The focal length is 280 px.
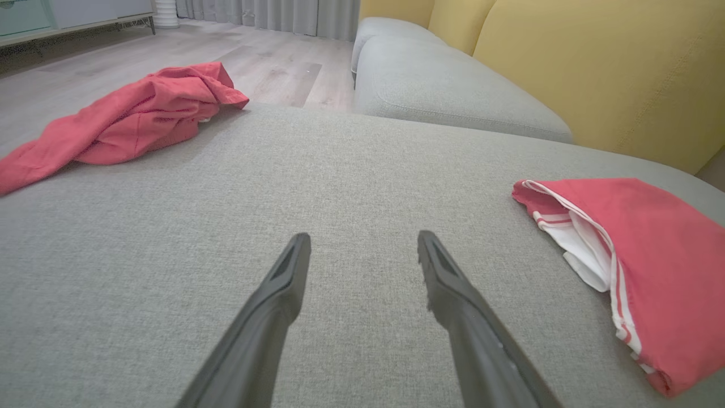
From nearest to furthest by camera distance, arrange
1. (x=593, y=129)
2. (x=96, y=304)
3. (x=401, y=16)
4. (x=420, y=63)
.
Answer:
(x=96, y=304), (x=593, y=129), (x=420, y=63), (x=401, y=16)

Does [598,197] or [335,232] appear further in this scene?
[598,197]

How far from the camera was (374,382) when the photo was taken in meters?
0.160

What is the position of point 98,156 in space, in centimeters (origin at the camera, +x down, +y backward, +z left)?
(-5.9, -26.1, 25.9)

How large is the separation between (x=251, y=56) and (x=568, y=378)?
258.4cm

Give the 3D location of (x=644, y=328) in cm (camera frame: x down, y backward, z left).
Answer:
(7.9, -18.5, -19.9)

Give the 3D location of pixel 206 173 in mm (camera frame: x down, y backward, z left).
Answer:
(-42, -270, 154)

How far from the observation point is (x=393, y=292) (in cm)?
19.9

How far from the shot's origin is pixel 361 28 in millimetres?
1910

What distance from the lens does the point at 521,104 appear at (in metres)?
0.754

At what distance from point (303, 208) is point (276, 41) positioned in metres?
3.206

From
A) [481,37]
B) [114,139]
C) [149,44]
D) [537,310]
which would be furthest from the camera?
[149,44]

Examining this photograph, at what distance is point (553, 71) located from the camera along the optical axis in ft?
2.908

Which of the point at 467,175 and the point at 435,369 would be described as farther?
the point at 467,175

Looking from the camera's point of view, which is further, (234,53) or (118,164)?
(234,53)

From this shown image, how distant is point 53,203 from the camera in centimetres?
22.3

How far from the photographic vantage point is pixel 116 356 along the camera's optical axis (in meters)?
0.149

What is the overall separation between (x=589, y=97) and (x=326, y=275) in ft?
3.026

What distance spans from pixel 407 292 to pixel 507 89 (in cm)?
89.1

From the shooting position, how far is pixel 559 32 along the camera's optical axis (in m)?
0.880

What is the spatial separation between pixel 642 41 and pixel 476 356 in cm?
94.8

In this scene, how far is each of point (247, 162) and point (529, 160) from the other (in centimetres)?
36.8

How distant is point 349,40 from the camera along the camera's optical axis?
3344 mm
